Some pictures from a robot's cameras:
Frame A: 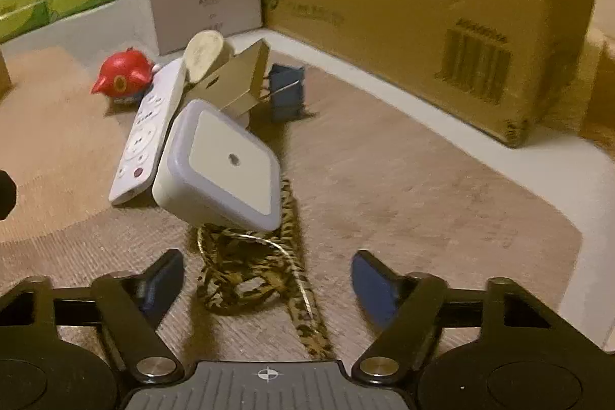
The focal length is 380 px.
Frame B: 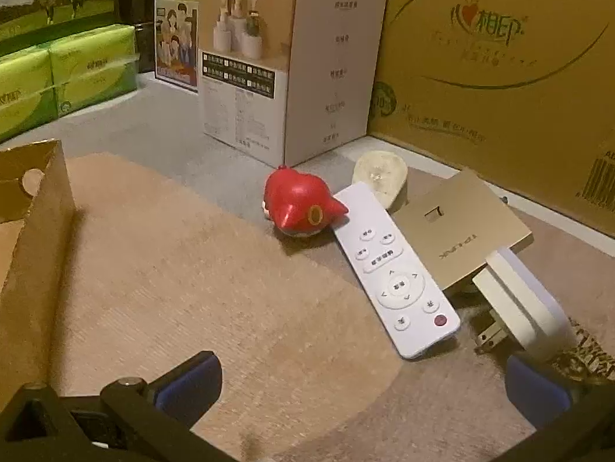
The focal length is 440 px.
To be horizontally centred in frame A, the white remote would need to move right.
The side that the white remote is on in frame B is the right.
